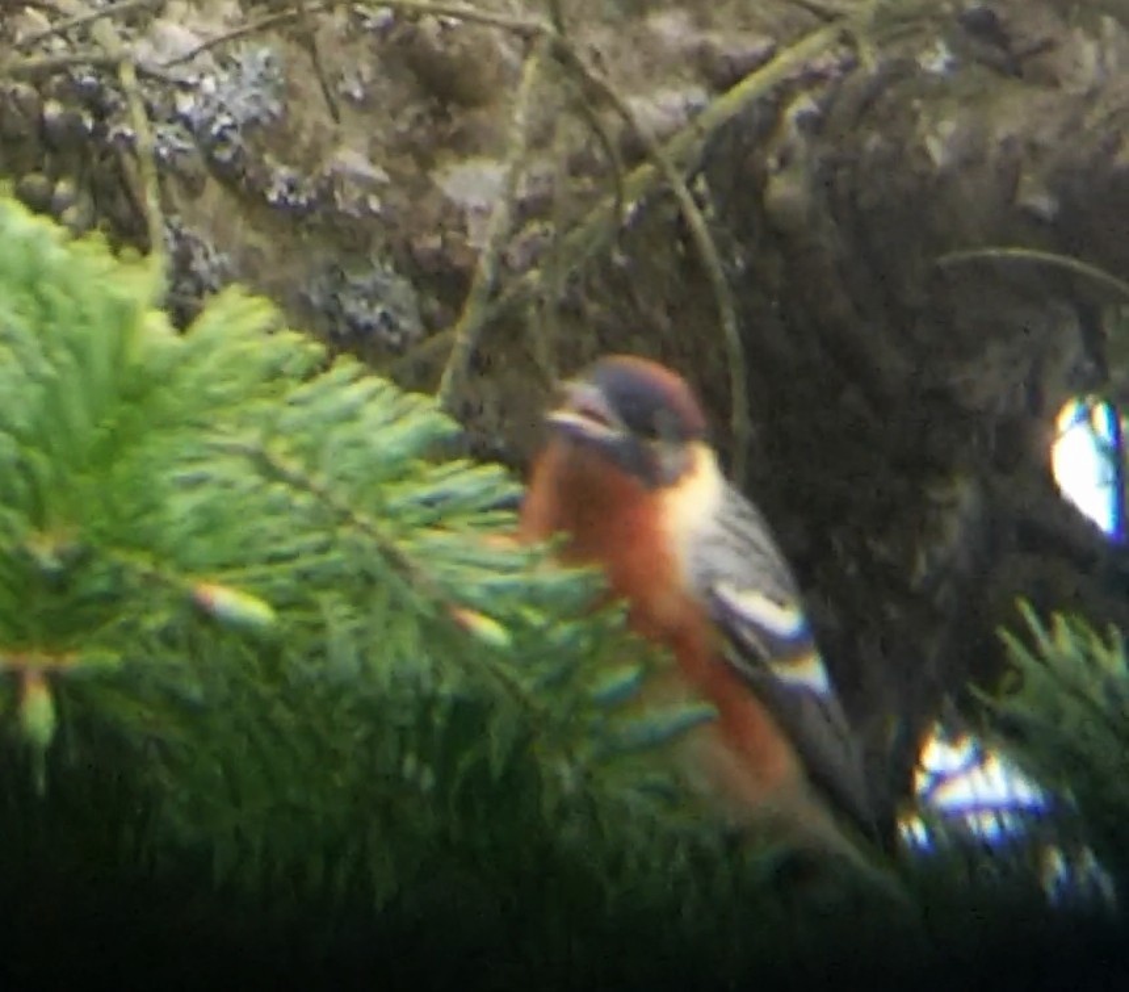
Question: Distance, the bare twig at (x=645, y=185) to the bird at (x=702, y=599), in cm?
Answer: 19.7 centimetres.

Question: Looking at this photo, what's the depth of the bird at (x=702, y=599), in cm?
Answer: 61.8 centimetres.

